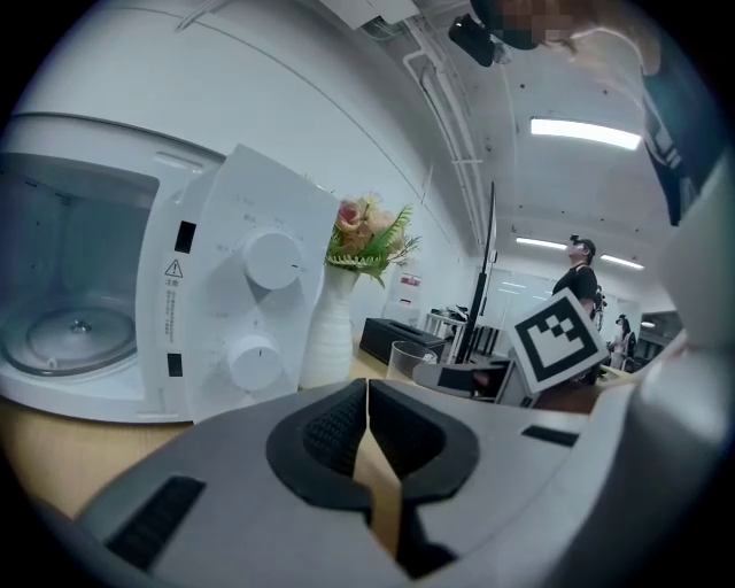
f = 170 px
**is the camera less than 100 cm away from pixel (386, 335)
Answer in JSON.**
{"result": true}

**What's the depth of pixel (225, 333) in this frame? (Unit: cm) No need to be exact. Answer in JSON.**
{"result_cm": 10}

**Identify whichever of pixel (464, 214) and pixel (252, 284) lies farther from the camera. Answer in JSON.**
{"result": "pixel (464, 214)"}

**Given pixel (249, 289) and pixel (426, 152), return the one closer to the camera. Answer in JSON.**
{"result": "pixel (249, 289)"}

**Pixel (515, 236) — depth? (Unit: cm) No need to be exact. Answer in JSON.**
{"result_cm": 354}

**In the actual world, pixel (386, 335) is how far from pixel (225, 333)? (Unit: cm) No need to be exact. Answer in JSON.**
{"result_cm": 39}

